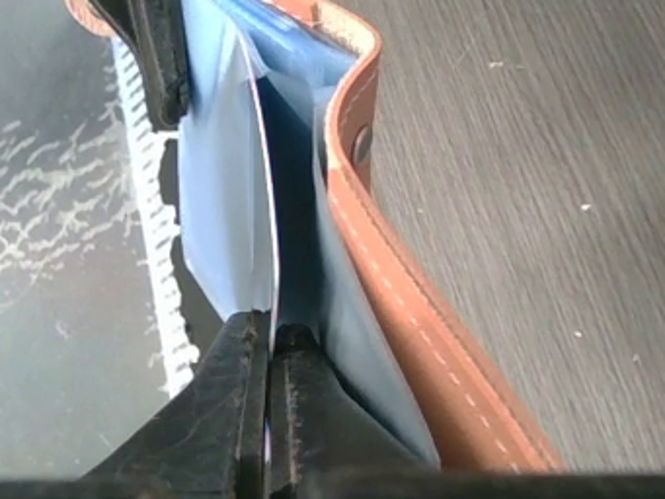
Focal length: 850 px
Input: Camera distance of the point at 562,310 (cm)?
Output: about 33.4 cm
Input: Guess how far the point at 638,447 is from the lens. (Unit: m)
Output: about 0.307 m
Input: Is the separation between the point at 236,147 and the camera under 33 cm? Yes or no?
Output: yes
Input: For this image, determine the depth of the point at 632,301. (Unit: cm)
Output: about 31.6 cm
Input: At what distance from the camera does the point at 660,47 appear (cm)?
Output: about 32.4 cm
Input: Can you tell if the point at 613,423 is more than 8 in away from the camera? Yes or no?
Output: yes
